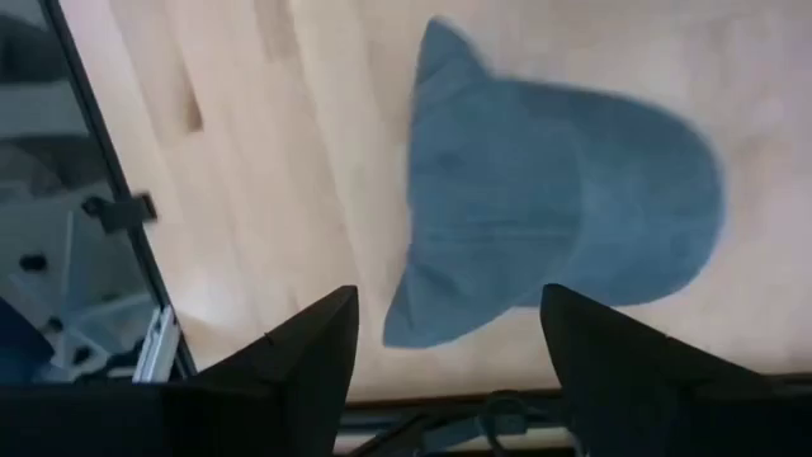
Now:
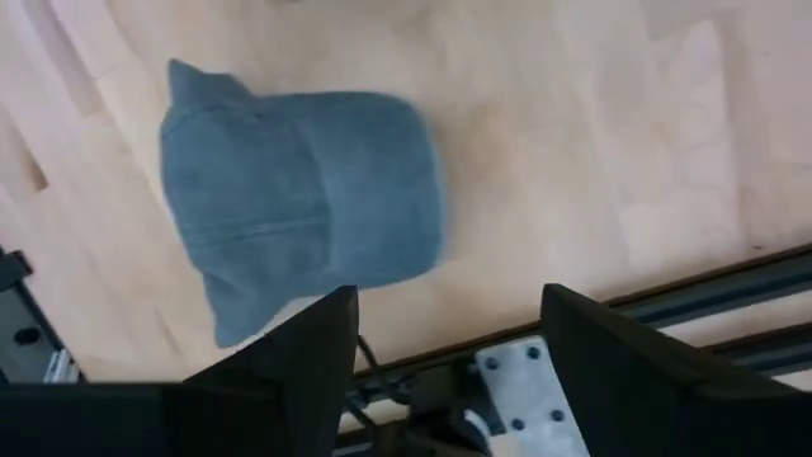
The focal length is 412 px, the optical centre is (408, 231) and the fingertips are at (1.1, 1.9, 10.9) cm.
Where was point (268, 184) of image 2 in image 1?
[521, 187]
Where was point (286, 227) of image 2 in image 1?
[530, 235]
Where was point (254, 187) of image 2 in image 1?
[511, 185]
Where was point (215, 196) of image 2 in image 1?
[466, 187]
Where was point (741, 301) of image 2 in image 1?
out of view
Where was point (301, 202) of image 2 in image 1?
[556, 212]
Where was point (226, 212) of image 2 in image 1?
[469, 209]
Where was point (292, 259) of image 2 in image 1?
[528, 267]
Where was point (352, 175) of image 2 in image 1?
[616, 193]
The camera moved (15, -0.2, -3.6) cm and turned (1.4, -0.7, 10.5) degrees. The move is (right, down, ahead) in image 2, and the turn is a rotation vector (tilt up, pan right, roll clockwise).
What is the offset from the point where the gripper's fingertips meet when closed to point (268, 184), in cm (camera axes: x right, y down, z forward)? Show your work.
Match in image 1: (521, 187)
Lens distortion: small
With the camera's turn undone = (521, 187) rotated by (-1.4, 0.7, -10.5) degrees = (517, 177)
Parallax in x = 517 - 268 = 249 px
Pixels from centre = 517 - 408 = 109 px
Depth = (focal length * move right - pixels from centre * move ahead) / parallax = (412 * 15 - 109 * (-3.6)) / 249 = (6180 - (-392.4)) / 249 = 6572.4 / 249 = 26.4 cm
Right of the camera = (x - centre x) * depth / focal length = (268 - 408) * 26.4 / 412 = -9.0 cm
Down from the camera = (y - centre y) * depth / focal length = (184 - 231) * 26.4 / 412 = -3.0 cm
From the fingertips = (right, down, depth) - fingertips = (-9.0, -3.0, 26.4) - (1.1, 1.9, 10.9) = (-10.1, -4.9, 15.5) cm
Between the fingers? no
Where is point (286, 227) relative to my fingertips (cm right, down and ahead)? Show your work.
Match in image 1: (530, 235)
Lens distortion: small
With the camera's turn undone = (530, 235) rotated by (-1.4, 0.7, -10.5) degrees = (535, 222)
Parallax in x = 535 - 286 = 249 px
Pixels from centre = 535 - 408 = 127 px
Depth = (focal length * move right - pixels from centre * move ahead) / parallax = (412 * 15 - 127 * (-3.6)) / 249 = (6180 - (-457.2)) / 249 = 6637.2 / 249 = 26.7 cm
Right of the camera = (x - centre x) * depth / focal length = (286 - 408) * 26.7 / 412 = -7.9 cm
Down from the camera = (y - centre y) * depth / focal length = (227 - 231) * 26.7 / 412 = -0.3 cm
From the fingertips = (right, down, depth) - fingertips = (-7.9, -0.3, 26.7) - (1.1, 1.9, 10.9) = (-9.0, -2.2, 15.8) cm
Between the fingers? no
